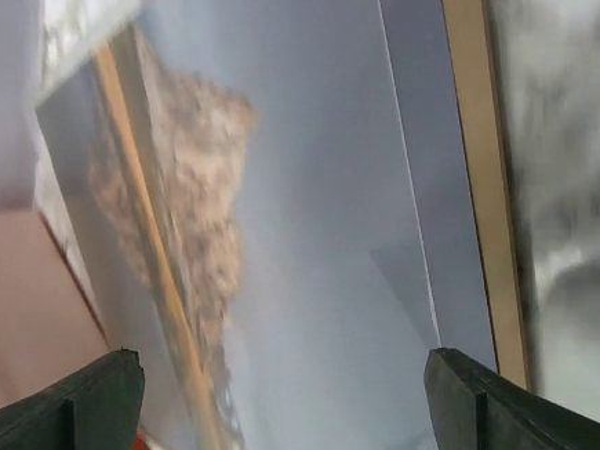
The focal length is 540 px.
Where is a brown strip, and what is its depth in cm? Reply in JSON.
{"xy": [469, 17], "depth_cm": 14.3}
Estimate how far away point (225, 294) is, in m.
0.294
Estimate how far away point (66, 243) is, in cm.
50.9
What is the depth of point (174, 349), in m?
0.376
